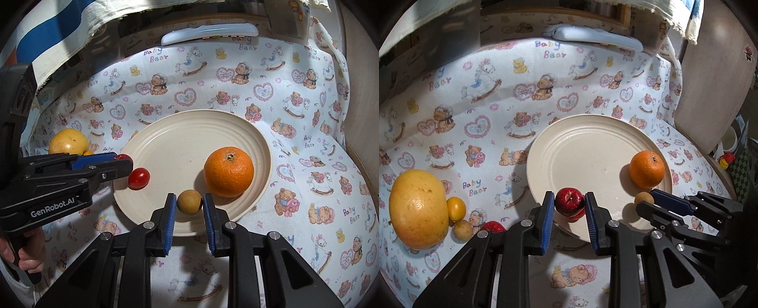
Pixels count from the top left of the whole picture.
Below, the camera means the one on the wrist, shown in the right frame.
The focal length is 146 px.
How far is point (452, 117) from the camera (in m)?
0.126
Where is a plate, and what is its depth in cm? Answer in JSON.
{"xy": [592, 133], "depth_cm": 22.8}
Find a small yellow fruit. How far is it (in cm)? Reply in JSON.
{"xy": [456, 208], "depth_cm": 12.2}
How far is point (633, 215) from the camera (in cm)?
15.5
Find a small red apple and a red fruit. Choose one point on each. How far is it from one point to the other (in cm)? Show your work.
Small red apple: pixel (569, 201), depth ≈ 12.1 cm
Red fruit: pixel (492, 226), depth ≈ 12.0 cm
Gap across the image ≈ 8.2 cm
Depth gap = 12.1 - 12.0 = 0.1 cm
Straight-line distance = √(gap across the image² + depth gap²) = √(8.2² + 0.1²) = 8.2 cm
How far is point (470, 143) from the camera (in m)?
0.165
